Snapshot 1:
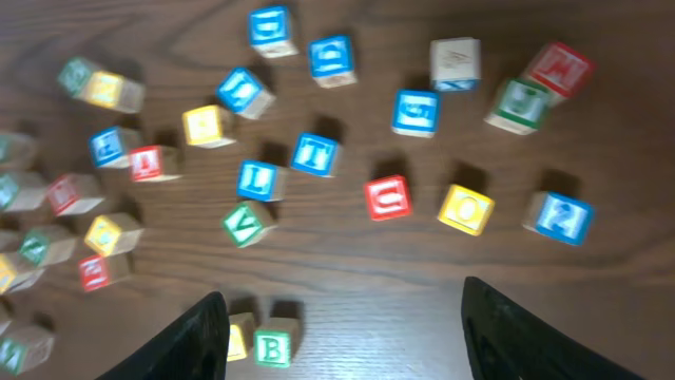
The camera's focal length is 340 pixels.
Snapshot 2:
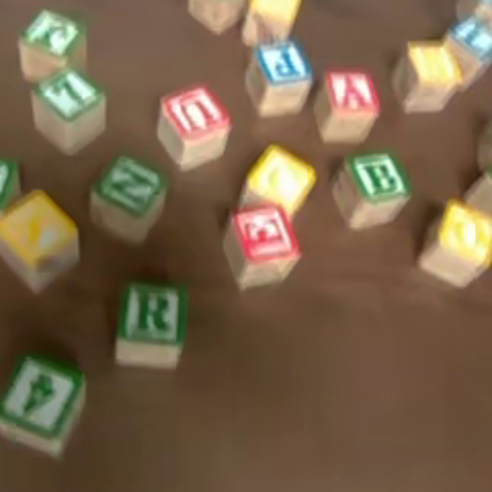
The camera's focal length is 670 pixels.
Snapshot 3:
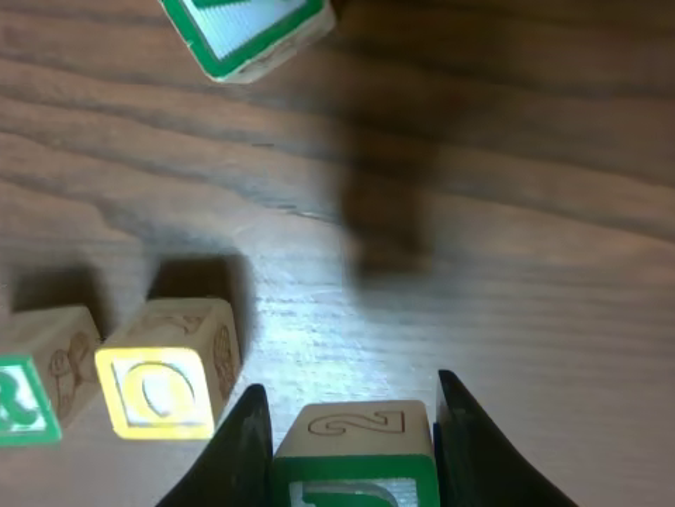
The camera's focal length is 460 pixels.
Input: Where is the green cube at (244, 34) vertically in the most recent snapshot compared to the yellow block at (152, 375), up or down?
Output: up
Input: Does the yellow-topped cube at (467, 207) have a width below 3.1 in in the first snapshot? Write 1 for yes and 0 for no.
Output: 1
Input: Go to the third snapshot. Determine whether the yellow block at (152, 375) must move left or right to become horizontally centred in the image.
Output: right
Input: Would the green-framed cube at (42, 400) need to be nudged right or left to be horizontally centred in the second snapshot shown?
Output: right
